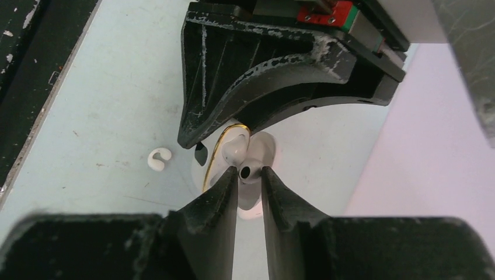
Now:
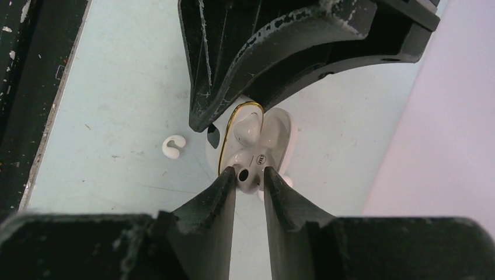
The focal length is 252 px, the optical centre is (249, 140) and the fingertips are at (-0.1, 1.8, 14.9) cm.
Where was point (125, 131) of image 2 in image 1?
[112, 140]
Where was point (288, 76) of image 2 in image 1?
[278, 106]
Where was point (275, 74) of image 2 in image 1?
[266, 103]
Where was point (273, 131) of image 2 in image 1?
[258, 153]
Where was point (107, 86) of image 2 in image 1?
[99, 95]
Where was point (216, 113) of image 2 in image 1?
[206, 132]
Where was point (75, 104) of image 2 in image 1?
[65, 110]
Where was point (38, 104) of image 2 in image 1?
[27, 107]
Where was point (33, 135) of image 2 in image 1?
[17, 138]
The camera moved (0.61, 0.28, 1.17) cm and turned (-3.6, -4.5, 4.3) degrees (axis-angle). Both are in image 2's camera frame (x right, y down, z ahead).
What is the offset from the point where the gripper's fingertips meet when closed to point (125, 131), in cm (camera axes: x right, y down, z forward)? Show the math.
In image 1: (112, 140)
Lens distortion: small
Without the rotation = (112, 140) rotated by (3.6, 4.5, -4.3) degrees = (136, 134)
Disparity in x = 136 − 125 = 11 px
Pixels from centre = 136 − 249 = -113 px
Depth = (focal length × move right − pixels from centre × move ahead) / disparity = (252 × 0.61 − (-113) × 1.17) / 11 = (153.72 − (-132.21)) / 11 = 285.93 / 11 = 26.0 cm
Right of the camera = (x − centre x) × depth / focal length = (125 − 249) × 26.0 / 252 = -12.8 cm
Down from the camera = (y − centre y) × depth / focal length = (131 − 140) × 26.0 / 252 = -0.9 cm
From the fingertips = (right, down, depth) − fingertips = (-12.8, -0.9, 26.0) − (-0.1, 1.8, 14.9) = (-12.7, -2.7, 11.1) cm
Would the fingertips close on that exact spot? no
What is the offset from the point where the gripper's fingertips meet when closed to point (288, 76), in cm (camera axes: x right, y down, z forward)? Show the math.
In image 1: (278, 106)
Lens distortion: small
Without the rotation = (278, 106) rotated by (3.6, 4.5, -4.3) degrees = (295, 86)
Disparity in y = 86 − 76 = 10 px
Pixels from centre = 86 − 140 = -54 px
Depth = (focal length × move down − pixels from centre × move ahead) / disparity = (252 × 0.28 − (-54) × 1.17) / 10 = (70.56 − (-63.18)) / 10 = 133.74 / 10 = 13.4 cm
Right of the camera = (x − centre x) × depth / focal length = (288 − 249) × 13.4 / 252 = 2.1 cm
Down from the camera = (y − centre y) × depth / focal length = (76 − 140) × 13.4 / 252 = -3.4 cm
From the fingertips = (right, down, depth) − fingertips = (2.1, -3.4, 13.4) − (-0.1, 1.8, 14.9) = (2.2, -5.2, -1.5) cm
Would the fingertips close on that exact spot? no
